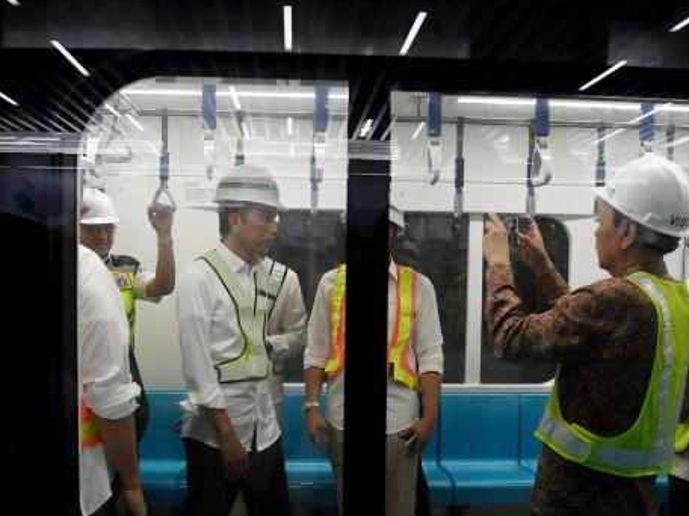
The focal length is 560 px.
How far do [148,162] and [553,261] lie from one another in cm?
108

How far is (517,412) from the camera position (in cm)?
190

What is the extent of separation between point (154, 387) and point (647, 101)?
145 centimetres

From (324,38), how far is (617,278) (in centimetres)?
100

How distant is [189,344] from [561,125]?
111 cm

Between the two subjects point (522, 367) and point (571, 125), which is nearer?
point (571, 125)

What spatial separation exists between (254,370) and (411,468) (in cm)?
49

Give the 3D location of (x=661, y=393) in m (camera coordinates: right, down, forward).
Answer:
(0.89, 0.38, 1.55)

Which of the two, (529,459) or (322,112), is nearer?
(322,112)

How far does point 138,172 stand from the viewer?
4.52 feet

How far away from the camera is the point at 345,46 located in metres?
1.32

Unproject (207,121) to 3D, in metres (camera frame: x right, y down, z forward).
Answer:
(-0.33, -0.33, 1.39)

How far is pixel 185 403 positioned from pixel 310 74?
2.90 feet

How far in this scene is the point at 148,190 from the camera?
1381 mm

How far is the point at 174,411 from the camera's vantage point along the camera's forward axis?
147 cm

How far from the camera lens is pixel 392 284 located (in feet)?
4.61

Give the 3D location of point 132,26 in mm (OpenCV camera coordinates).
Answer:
(-497, -543, 1332)

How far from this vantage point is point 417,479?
1.53 meters

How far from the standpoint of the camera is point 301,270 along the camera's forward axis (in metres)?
1.46

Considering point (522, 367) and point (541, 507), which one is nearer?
point (541, 507)

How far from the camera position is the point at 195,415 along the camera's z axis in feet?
4.79
